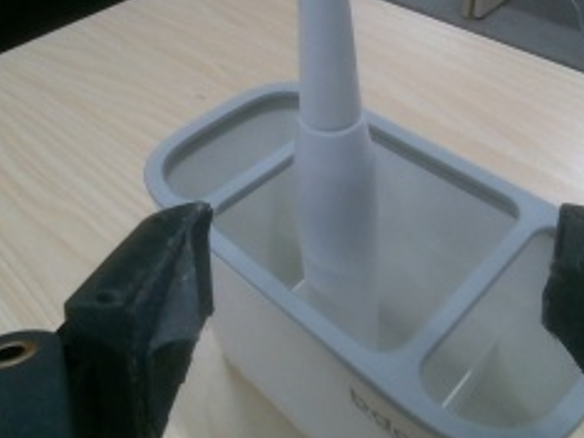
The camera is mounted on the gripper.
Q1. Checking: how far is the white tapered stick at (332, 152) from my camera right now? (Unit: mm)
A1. ~130 millimeters

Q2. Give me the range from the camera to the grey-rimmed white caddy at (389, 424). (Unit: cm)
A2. ~13 centimeters

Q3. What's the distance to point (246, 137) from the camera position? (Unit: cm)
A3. ~21 centimeters

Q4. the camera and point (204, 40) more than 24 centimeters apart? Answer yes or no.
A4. Yes

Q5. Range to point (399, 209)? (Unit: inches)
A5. ~8 inches

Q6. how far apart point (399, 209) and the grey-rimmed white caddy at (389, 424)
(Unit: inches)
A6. ~3 inches

